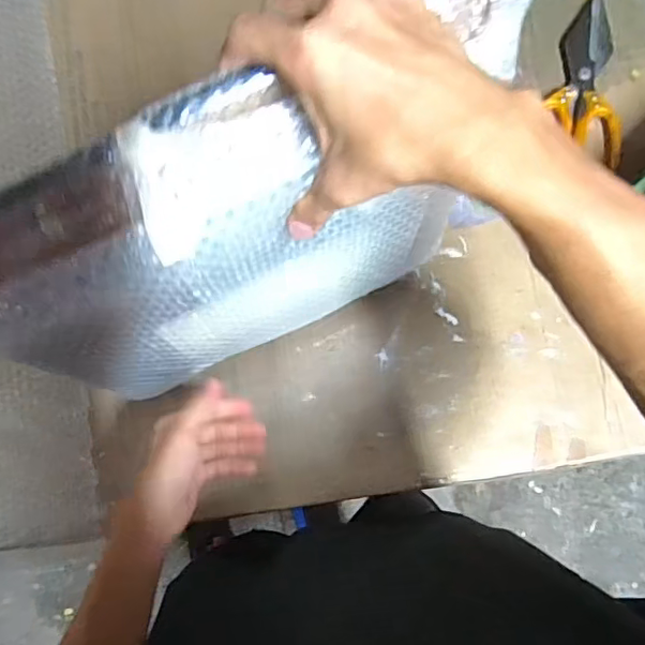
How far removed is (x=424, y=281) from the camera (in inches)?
25.32

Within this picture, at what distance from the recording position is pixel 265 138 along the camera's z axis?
318 millimetres

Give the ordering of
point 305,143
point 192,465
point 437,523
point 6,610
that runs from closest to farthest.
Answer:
point 305,143 → point 192,465 → point 437,523 → point 6,610

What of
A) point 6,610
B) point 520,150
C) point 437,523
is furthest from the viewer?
point 6,610

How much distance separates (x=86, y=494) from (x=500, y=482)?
3.422 ft

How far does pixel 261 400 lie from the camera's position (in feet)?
2.020

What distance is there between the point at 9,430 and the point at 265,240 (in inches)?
16.43

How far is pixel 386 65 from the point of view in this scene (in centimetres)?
27.0

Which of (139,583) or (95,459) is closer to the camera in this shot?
(139,583)

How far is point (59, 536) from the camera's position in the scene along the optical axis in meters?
0.572

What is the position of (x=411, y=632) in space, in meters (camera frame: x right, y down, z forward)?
(0.053, 0.183, 0.330)

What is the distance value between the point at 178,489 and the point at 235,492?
15.2 centimetres

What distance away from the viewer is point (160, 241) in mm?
315

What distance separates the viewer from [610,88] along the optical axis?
27.58 inches

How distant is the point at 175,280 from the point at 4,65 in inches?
21.29

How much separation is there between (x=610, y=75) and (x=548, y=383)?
13.65 inches

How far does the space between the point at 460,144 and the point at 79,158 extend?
18.1 centimetres

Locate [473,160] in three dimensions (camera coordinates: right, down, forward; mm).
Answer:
(64, -68, 274)

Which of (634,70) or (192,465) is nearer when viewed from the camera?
(192,465)

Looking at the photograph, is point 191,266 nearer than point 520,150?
No

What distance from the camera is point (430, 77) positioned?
272mm

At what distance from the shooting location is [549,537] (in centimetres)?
134.6

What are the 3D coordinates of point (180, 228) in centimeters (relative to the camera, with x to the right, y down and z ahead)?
(-7.4, -4.6, 31.5)
